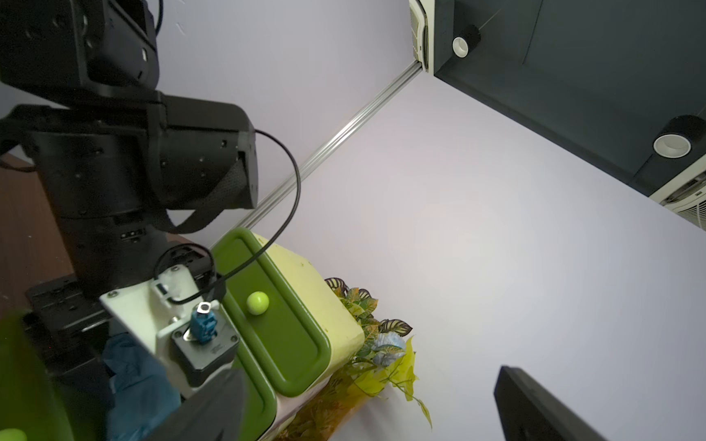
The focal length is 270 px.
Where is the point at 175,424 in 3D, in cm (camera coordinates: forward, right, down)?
(7.0, -4.5, 4.9)

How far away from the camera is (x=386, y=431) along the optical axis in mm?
602

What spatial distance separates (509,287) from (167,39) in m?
0.878

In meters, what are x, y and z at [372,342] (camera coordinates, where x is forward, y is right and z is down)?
(0.500, 0.037, 0.212)

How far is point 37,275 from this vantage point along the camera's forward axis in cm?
35.6

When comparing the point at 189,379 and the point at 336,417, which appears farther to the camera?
the point at 336,417

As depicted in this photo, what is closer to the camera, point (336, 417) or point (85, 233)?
point (85, 233)

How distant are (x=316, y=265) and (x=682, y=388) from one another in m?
0.812

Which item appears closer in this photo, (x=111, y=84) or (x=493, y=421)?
(x=111, y=84)

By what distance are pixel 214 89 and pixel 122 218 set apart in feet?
1.834

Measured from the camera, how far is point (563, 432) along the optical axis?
0.191 ft

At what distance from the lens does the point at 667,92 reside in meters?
1.415

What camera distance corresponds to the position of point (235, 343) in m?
0.200

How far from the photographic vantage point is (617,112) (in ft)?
5.387

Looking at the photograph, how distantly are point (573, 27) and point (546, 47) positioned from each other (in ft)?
0.545

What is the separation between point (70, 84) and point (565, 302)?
0.802 metres

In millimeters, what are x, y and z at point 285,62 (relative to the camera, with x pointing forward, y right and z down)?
(710, -170, -373)

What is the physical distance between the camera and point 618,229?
61.1 cm

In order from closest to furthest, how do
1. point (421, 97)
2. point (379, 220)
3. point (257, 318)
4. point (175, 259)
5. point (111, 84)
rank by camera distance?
point (111, 84)
point (175, 259)
point (257, 318)
point (379, 220)
point (421, 97)

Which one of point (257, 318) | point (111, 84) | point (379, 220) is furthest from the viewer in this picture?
point (379, 220)

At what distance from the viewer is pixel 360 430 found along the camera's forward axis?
619 millimetres

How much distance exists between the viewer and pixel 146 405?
0.899 feet

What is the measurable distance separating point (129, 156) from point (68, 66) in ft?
0.164
